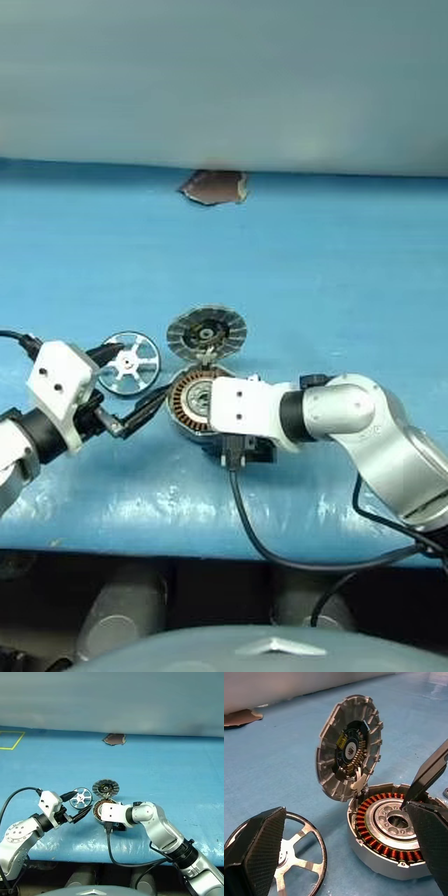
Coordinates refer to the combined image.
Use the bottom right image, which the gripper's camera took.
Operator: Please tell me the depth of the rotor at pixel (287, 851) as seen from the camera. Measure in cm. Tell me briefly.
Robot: I'd estimate 14.7cm.
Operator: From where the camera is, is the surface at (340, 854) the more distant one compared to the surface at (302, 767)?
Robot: no
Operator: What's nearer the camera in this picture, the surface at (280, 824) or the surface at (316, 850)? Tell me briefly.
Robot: Closer: the surface at (280, 824)
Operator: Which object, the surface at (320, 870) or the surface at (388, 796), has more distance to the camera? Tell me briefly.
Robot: The more distant is the surface at (388, 796).
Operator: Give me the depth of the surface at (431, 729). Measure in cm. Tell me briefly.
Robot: The camera is 37.7cm from the surface at (431, 729).
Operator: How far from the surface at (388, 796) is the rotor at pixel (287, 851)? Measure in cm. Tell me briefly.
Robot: Just about 11.4cm.
